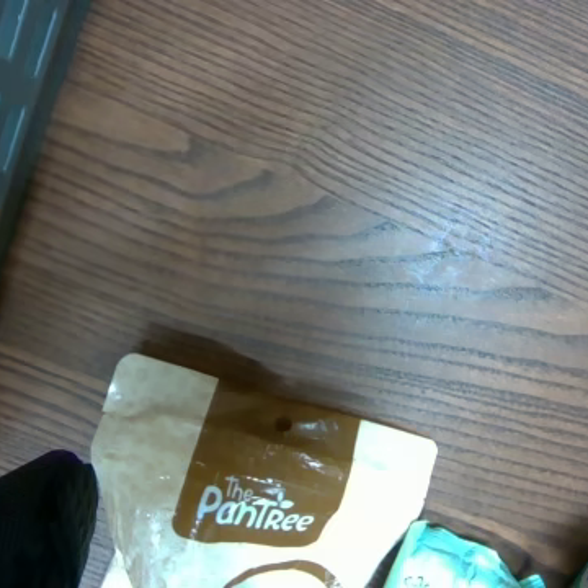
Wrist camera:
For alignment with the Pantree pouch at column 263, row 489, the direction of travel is left.
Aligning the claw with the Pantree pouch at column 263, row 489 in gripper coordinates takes 1.3 inches left and 4.1 inches down.
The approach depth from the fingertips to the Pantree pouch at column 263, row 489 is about 3.8 inches.
